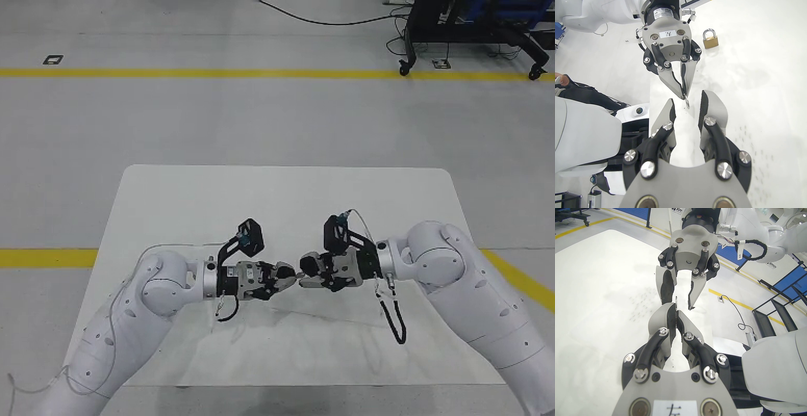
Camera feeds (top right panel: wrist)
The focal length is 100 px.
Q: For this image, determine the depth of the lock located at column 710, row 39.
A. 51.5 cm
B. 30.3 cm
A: B. 30.3 cm
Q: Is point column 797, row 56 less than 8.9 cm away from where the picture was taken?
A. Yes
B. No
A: B. No
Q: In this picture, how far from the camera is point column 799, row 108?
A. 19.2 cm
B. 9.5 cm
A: A. 19.2 cm
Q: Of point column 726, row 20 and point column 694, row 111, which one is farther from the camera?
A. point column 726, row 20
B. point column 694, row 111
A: A. point column 726, row 20
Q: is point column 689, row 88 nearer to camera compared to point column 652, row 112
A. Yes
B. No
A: A. Yes
